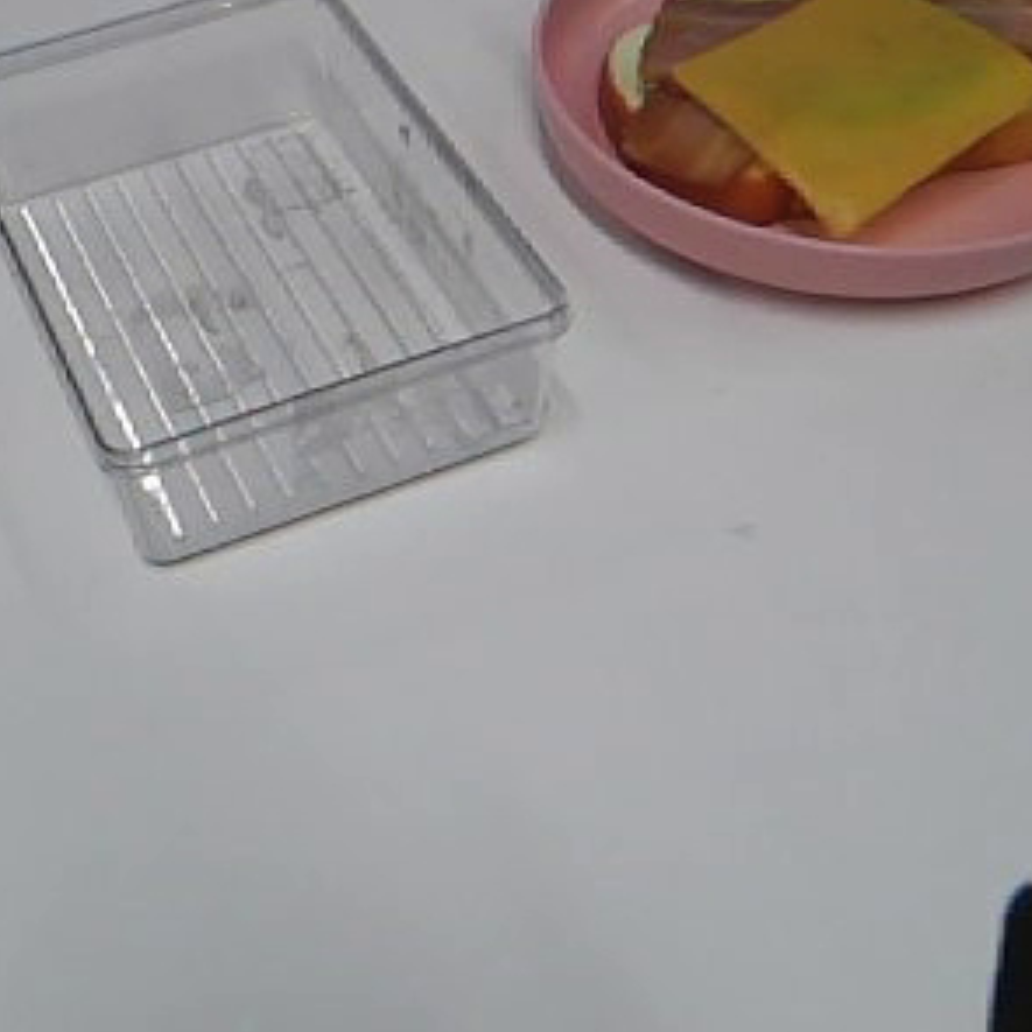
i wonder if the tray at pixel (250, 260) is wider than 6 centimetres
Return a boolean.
true

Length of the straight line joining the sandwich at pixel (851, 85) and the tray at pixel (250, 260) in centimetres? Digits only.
19.7

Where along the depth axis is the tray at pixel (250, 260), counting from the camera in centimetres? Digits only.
55.4

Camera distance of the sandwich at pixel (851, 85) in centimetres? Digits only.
54.4

